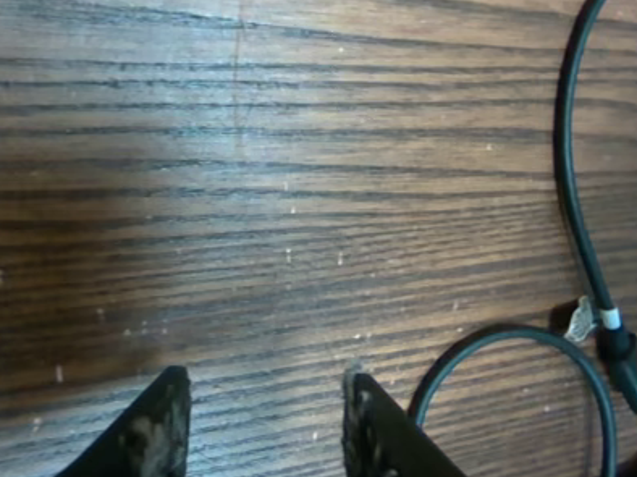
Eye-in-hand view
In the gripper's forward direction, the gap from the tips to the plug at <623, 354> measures 4 cm.
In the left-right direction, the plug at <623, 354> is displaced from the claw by 10 cm right.
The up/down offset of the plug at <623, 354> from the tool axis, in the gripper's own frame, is 3 cm down.
